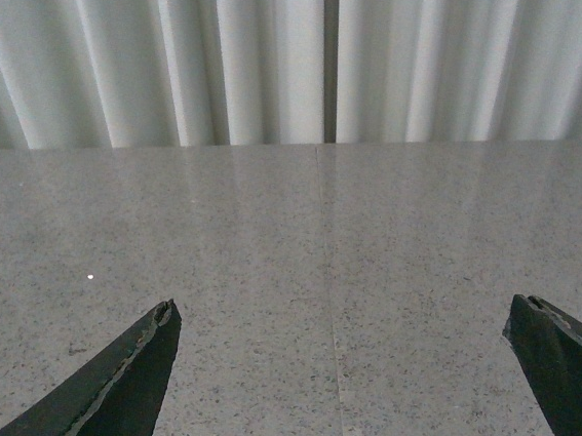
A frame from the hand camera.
- Who is nearer to the camera, the spot at (369, 293) or the spot at (480, 156)? Reply in plain English.
- Looking at the spot at (369, 293) and the spot at (480, 156), the camera sits closer to the spot at (369, 293).
- What's the distance from my viewpoint to the spot at (231, 322)? Reply in plain English.
- By my estimate, the spot at (231, 322) is 31.5 cm from the camera.
- Which is further into the scene, the spot at (398, 82) or the spot at (282, 422)? Reply in plain English.
- Between the spot at (398, 82) and the spot at (282, 422), the more distant from the lens is the spot at (398, 82).
- Depth estimate for the spot at (445, 190), please. Reply in plain English.
- The range from the camera to the spot at (445, 190) is 50.3 cm.
- Give me the depth of the spot at (54, 278). Reply in plain English.
- Along the camera's viewing axis, the spot at (54, 278) is 36.8 cm out.
- What is the direct line distance between the spot at (282, 422) and the spot at (480, 156)? Reply in plain English.
- The spot at (480, 156) lies at a distance from the spot at (282, 422) of about 50.7 cm.
